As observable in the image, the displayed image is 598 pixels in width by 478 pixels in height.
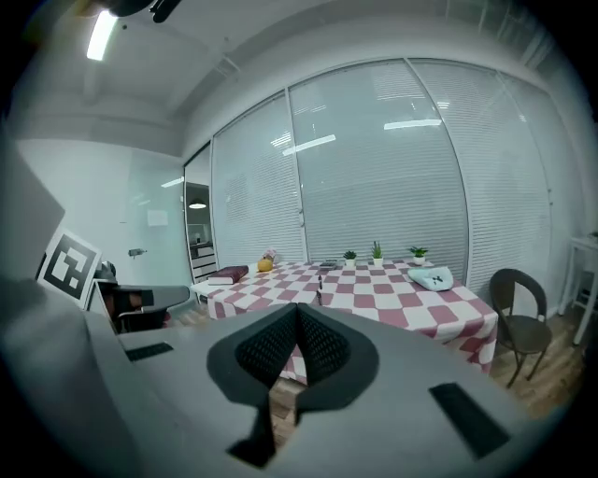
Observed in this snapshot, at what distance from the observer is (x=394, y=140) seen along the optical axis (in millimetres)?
690

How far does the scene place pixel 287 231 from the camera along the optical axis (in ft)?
3.501

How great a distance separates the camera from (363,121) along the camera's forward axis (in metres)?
0.756

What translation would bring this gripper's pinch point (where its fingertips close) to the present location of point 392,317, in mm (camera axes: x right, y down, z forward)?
(237, 149, 179)

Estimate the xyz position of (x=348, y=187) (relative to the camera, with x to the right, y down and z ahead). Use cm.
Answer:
(31.0, -31.9, 85.9)

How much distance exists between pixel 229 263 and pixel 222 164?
107.7 cm

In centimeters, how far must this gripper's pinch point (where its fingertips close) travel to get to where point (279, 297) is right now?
42.4

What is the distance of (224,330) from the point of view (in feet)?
0.212

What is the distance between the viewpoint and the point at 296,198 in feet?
3.297

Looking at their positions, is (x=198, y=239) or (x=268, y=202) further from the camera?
(x=198, y=239)

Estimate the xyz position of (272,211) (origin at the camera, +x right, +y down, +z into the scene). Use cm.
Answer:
(-22.1, -20.2, 110.8)

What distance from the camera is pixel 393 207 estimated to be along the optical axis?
75.0 centimetres

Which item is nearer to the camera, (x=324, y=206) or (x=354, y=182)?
(x=354, y=182)

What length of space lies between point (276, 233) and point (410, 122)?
4.108 feet

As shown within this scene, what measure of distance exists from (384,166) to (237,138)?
4.570 feet

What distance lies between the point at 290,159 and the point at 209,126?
148.8 cm

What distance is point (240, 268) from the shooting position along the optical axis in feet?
2.607

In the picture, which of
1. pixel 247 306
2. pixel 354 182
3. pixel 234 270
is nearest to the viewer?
pixel 247 306

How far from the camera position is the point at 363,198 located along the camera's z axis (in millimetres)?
825

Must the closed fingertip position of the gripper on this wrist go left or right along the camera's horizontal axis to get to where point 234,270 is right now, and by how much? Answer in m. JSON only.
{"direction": "left", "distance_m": 0.367}

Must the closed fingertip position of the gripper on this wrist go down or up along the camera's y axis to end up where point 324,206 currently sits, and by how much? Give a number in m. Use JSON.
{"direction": "up", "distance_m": 0.256}

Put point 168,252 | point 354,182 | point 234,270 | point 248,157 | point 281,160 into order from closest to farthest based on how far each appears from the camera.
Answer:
point 234,270
point 354,182
point 281,160
point 248,157
point 168,252

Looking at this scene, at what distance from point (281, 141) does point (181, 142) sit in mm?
2287

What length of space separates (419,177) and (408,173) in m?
0.069

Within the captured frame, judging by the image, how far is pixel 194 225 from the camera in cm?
225.0

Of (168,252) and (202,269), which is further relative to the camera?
(202,269)

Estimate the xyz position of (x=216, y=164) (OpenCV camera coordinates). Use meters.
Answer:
(-0.960, -0.827, 1.385)
